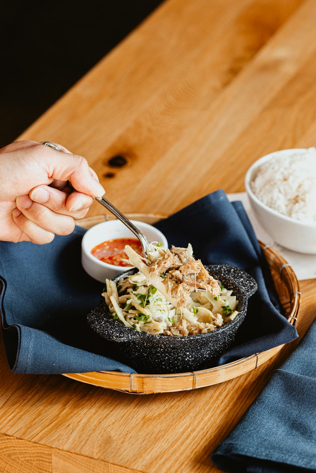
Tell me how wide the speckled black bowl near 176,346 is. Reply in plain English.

About 14.5 cm, judging by the image.

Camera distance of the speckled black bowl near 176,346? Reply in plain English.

About 69.1 cm from the camera.

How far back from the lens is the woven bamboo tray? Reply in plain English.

69.2 cm from the camera.

